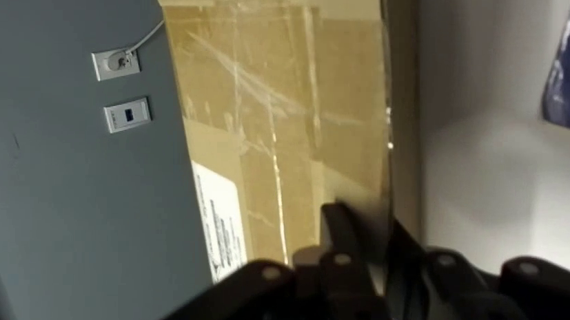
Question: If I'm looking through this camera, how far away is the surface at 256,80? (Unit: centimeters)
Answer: 18.2 centimeters

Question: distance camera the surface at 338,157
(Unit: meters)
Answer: 0.156 meters

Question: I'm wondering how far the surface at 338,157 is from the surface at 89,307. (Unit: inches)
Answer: 53.7 inches

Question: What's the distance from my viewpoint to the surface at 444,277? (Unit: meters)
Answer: 0.120 meters

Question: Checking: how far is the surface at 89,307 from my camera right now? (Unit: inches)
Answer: 52.7 inches

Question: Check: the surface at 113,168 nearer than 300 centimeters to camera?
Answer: yep

